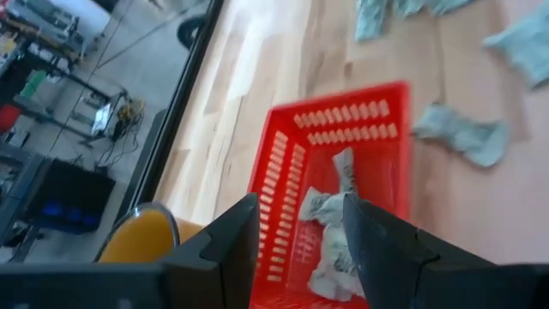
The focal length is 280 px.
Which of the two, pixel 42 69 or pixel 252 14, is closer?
pixel 252 14

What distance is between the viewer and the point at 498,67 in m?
0.199

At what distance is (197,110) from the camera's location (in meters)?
0.420

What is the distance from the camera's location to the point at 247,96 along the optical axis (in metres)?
0.362

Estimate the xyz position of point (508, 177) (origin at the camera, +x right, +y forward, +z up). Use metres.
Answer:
(0.142, 0.169, -0.012)

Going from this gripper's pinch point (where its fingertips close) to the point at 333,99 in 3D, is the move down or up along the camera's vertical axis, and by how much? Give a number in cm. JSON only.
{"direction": "up", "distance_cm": 6.1}

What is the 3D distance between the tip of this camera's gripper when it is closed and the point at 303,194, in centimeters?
13.6

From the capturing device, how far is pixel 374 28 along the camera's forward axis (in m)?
0.279

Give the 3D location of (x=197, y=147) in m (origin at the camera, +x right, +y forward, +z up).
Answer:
(-0.108, 0.378, 0.013)

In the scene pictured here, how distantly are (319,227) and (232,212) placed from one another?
149 millimetres

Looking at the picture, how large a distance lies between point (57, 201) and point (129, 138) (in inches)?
30.42

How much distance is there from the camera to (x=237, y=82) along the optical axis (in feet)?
1.280

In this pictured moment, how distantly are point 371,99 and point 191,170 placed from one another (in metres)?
0.253

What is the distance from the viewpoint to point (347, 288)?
6.84 inches

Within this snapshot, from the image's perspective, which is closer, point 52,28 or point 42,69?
point 42,69

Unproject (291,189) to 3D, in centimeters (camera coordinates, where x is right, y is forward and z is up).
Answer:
(1.2, 24.0, -2.8)

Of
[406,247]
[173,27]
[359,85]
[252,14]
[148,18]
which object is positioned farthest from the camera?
[148,18]

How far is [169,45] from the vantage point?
3025 mm

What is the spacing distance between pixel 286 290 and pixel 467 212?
137 millimetres

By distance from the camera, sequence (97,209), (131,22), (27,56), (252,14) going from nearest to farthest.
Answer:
(252,14)
(97,209)
(27,56)
(131,22)

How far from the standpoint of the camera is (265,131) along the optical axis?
22.8cm

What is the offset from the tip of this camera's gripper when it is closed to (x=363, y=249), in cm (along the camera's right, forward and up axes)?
(1.7, -2.3, -1.0)

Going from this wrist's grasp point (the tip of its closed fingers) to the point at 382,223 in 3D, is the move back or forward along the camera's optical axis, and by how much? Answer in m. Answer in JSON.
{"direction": "back", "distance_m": 0.032}

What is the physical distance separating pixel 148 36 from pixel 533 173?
13.635ft

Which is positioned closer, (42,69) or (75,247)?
(75,247)

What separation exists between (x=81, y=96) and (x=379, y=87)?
3.997 m

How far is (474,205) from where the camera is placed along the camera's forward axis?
0.565ft
